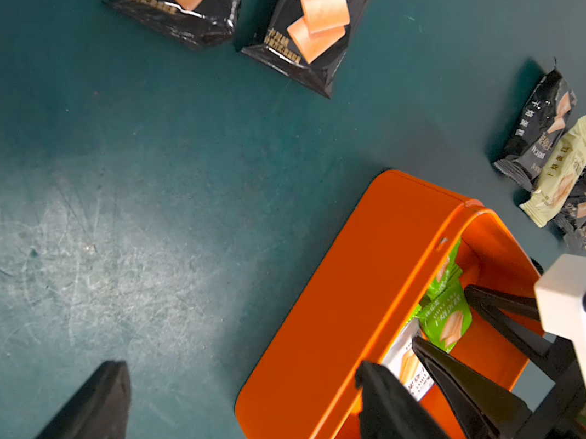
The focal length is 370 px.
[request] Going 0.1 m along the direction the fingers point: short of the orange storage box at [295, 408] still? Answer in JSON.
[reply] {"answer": false}
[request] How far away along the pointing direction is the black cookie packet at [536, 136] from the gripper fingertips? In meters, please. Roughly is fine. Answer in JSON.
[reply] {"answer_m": 0.19}
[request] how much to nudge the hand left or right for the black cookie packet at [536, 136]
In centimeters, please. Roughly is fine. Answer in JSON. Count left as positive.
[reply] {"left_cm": -22}
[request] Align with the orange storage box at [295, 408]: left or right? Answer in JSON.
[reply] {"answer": "right"}
